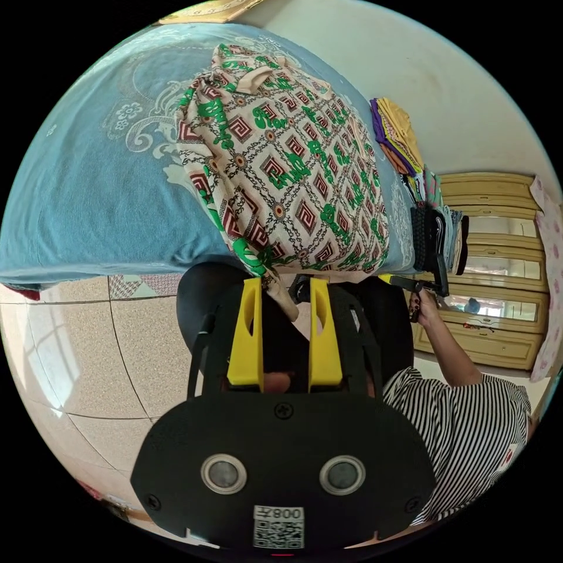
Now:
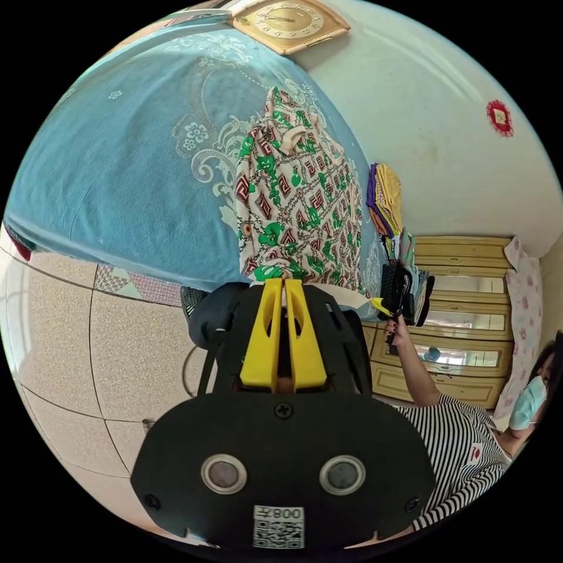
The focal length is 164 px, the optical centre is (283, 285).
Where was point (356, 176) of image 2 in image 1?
[355, 111]
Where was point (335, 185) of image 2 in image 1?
[329, 118]
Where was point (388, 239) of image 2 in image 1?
[411, 178]
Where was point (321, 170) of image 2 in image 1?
[306, 104]
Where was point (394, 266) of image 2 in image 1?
[423, 209]
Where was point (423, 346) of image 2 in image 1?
[463, 296]
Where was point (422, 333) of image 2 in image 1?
[461, 283]
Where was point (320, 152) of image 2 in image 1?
[299, 88]
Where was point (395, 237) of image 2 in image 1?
[418, 176]
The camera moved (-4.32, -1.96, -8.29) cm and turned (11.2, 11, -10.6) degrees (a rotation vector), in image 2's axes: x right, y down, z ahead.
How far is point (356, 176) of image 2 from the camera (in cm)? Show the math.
Match in image 1: (355, 111)
Lens distortion: too large to triangulate
Depth by eye ≈ 67.3 cm
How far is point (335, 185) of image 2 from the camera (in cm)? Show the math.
Match in image 1: (329, 118)
Lens distortion: too large to triangulate
Depth by eye ≈ 49.3 cm
